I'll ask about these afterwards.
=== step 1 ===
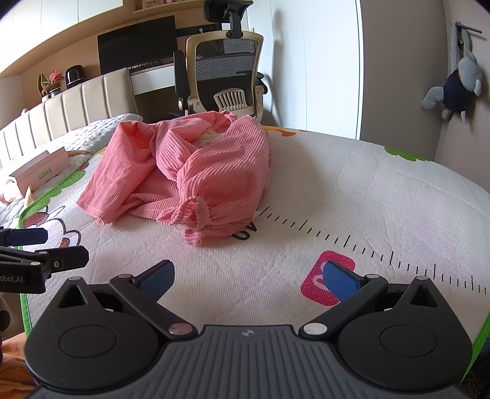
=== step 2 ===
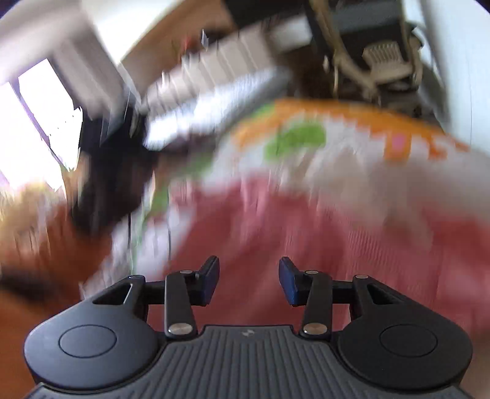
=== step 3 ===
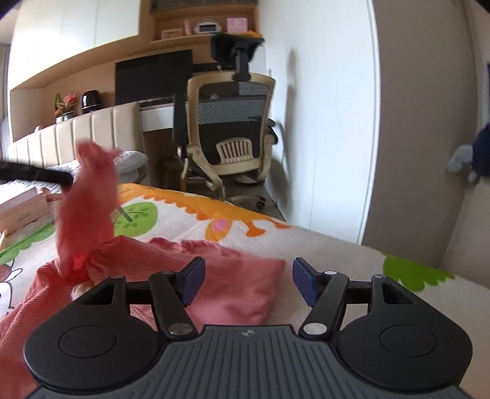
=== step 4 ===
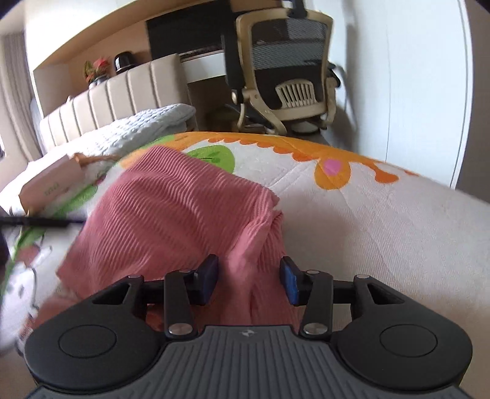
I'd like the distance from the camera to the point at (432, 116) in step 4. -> 17.3 inches
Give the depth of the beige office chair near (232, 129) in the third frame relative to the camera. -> 44.3 inches
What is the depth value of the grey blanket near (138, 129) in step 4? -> 32.1 inches
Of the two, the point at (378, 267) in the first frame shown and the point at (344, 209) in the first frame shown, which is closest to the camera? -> The point at (378, 267) in the first frame shown
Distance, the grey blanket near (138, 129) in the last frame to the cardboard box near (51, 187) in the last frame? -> 19.1 inches
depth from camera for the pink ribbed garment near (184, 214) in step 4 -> 5.6 inches
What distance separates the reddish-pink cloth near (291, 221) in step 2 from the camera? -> 10.0 inches
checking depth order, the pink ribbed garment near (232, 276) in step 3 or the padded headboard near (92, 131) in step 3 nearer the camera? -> The pink ribbed garment
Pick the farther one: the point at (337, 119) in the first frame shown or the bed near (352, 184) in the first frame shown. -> The point at (337, 119) in the first frame shown
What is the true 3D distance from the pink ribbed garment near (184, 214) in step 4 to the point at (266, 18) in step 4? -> 35.5 inches
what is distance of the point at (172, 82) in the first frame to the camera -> 54.3 inches
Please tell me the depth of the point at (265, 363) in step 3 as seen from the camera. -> 1.8 inches
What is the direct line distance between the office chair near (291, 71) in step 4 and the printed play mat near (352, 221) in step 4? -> 37.3 inches
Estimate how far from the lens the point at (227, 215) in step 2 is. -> 12.3 inches
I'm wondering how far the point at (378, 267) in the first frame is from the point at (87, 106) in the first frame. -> 72.8 inches
